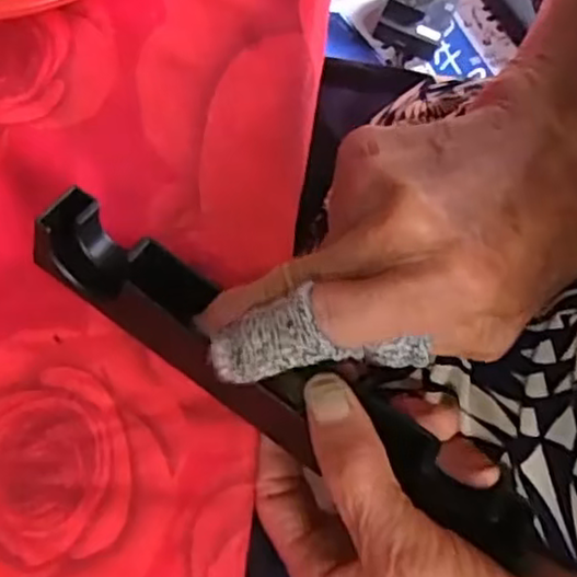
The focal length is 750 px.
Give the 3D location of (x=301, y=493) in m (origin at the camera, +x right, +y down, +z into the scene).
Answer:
(0.003, 0.073, 0.294)

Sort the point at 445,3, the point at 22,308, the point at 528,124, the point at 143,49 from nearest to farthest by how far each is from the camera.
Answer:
the point at 528,124, the point at 22,308, the point at 143,49, the point at 445,3

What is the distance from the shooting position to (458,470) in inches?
10.90

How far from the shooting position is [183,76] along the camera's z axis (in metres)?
0.335

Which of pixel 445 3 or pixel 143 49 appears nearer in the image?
pixel 143 49

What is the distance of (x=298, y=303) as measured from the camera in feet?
0.734

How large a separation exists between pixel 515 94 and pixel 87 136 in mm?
177

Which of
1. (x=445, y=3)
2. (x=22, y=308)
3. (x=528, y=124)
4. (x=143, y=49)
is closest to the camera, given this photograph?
(x=528, y=124)

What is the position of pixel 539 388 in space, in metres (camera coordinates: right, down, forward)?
(0.082, 0.031, 0.272)

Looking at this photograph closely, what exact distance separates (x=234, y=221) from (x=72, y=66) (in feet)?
0.354

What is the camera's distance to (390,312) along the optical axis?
22.3 centimetres

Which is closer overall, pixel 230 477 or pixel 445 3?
pixel 230 477

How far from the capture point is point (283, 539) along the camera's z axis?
28.5 cm

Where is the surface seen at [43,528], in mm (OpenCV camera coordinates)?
(-88, 84, 274)

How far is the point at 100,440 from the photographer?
0.933ft

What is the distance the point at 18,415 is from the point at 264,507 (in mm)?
98

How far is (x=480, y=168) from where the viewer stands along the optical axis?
23.9 centimetres

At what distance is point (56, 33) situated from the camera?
0.334m

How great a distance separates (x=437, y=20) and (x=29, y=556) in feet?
2.401

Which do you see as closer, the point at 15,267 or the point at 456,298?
the point at 456,298

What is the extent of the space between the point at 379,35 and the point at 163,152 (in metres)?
0.579

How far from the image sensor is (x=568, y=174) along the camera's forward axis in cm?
25.2

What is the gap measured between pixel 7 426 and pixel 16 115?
0.442 ft
